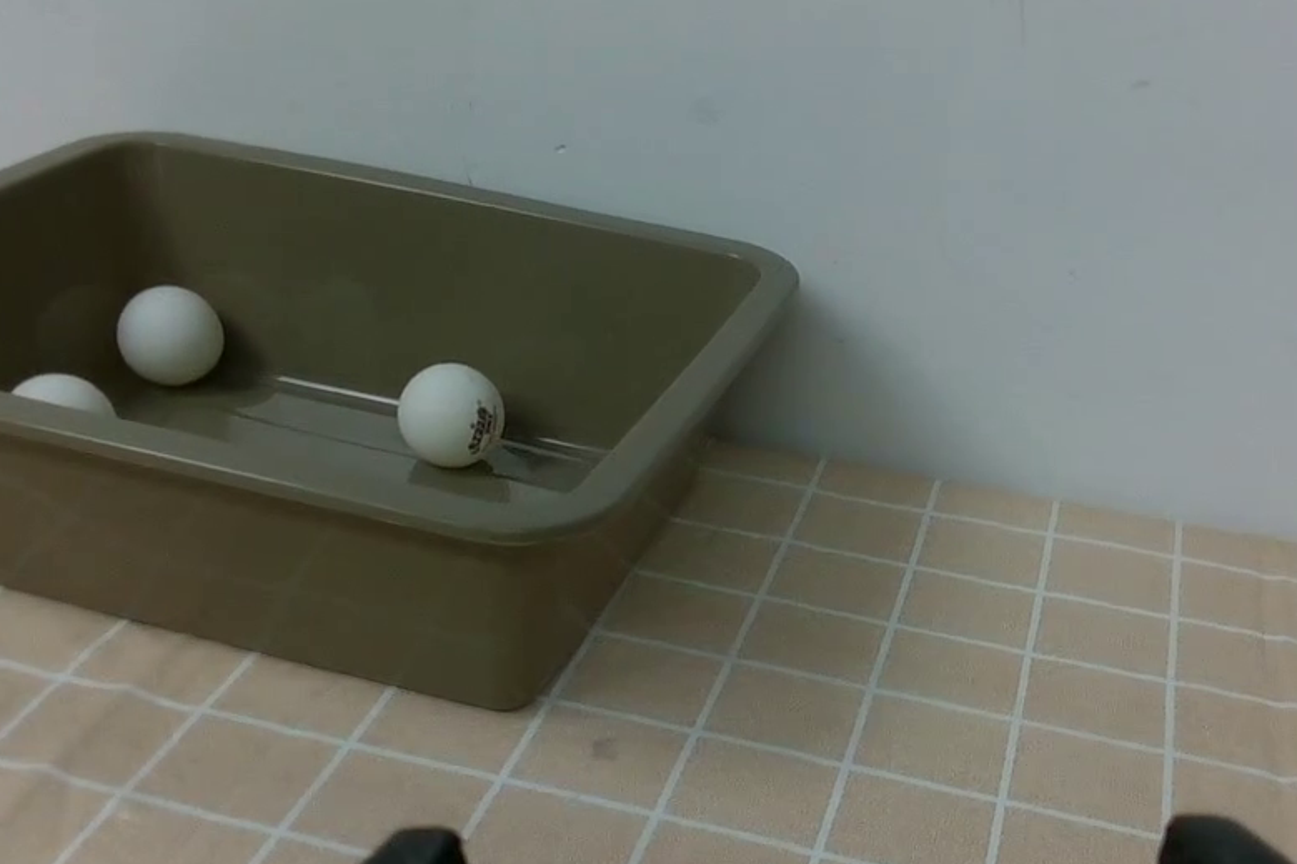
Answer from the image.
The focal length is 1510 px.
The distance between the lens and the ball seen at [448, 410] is 0.57 m.
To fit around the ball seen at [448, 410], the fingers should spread 0.04 m.
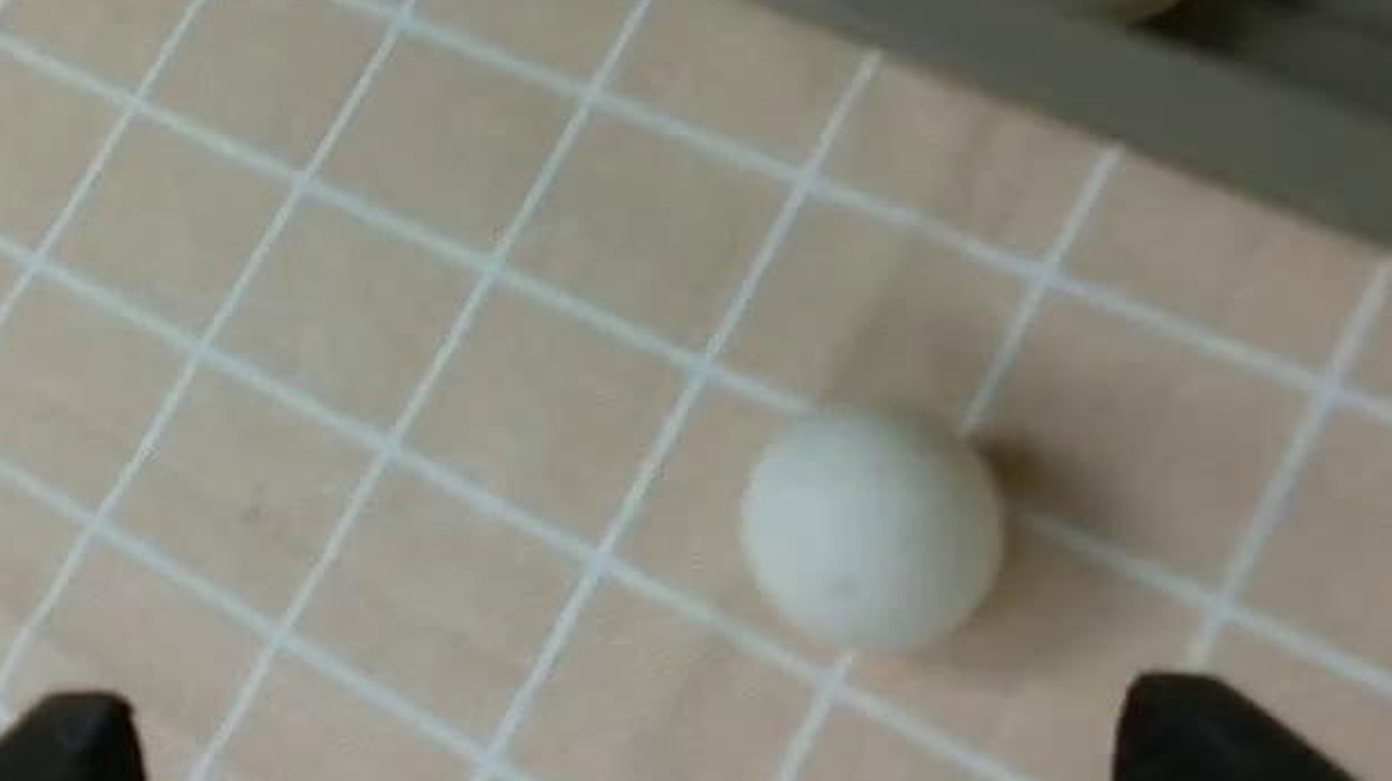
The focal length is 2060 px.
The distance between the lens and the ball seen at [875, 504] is 0.31 m.
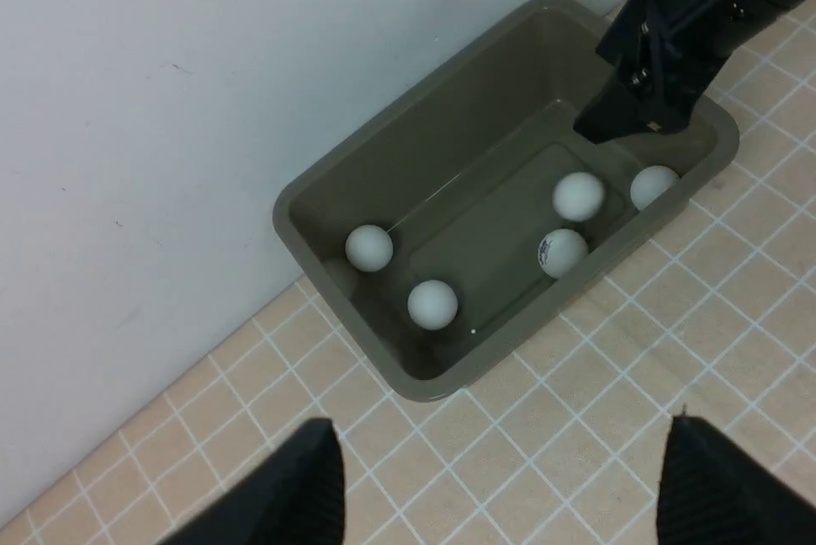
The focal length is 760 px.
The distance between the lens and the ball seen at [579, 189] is 0.61 m.
